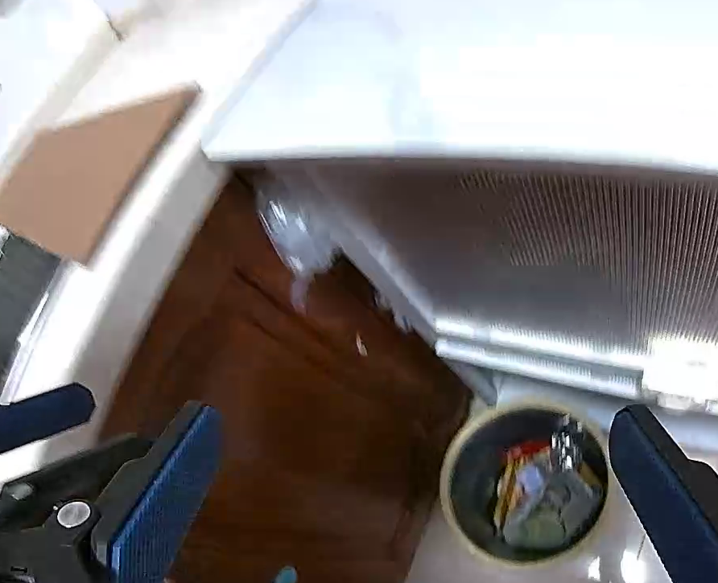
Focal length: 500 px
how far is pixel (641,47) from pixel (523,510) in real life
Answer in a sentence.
They're about 31.1 in apart.
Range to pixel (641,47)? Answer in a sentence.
It's about 8.1 in away.
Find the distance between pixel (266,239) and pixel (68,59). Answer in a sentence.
They're about 27.0 in apart.
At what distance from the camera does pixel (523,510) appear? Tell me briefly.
Maybe 30.8 in.
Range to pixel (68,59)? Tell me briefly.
Maybe 29.1 in.
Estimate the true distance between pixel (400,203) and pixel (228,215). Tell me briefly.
Looks like 5.4 in.
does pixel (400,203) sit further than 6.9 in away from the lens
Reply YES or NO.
YES.
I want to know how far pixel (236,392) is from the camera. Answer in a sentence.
I'd estimate 17.5 in.
